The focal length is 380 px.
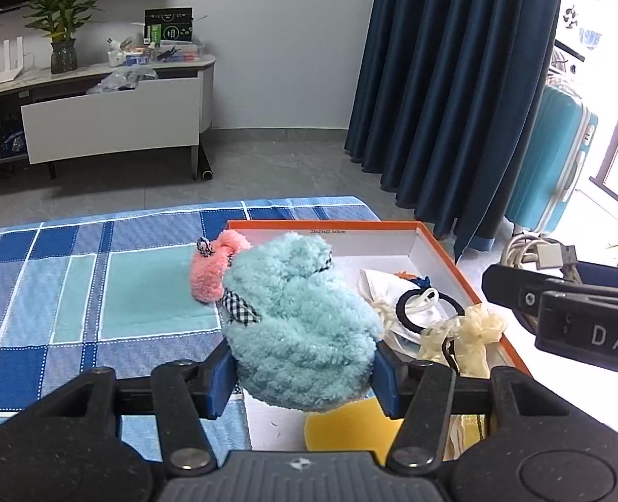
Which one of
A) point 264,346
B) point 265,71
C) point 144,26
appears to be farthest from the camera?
point 265,71

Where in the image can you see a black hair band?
[426,306]

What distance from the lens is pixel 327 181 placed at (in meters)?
1.434

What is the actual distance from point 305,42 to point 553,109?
1.010 meters

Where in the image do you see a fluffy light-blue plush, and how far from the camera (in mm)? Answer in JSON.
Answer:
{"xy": [300, 319], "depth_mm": 126}

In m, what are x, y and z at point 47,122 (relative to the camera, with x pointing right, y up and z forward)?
(-0.771, 0.386, 0.884)

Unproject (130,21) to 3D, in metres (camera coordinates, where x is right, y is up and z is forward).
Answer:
(-0.657, 0.859, 1.105)

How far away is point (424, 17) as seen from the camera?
1.060 m

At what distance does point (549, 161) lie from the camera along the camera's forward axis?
107.1 cm

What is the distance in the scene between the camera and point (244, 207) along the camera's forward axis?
0.488 metres

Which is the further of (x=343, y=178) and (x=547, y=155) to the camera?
(x=343, y=178)

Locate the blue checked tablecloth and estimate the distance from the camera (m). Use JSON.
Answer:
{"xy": [51, 299], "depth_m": 0.310}

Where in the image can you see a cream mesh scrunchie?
(472, 334)

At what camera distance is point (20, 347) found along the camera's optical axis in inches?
10.10

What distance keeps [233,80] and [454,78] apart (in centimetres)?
88.7

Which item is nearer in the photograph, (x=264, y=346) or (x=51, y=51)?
(x=264, y=346)

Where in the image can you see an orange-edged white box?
[436, 248]

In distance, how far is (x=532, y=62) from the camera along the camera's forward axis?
75.7cm

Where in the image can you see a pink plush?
(214,271)

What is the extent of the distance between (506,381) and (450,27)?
1209 millimetres

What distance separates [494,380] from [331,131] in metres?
1.761

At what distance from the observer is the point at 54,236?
38.8cm

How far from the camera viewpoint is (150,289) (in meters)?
0.346
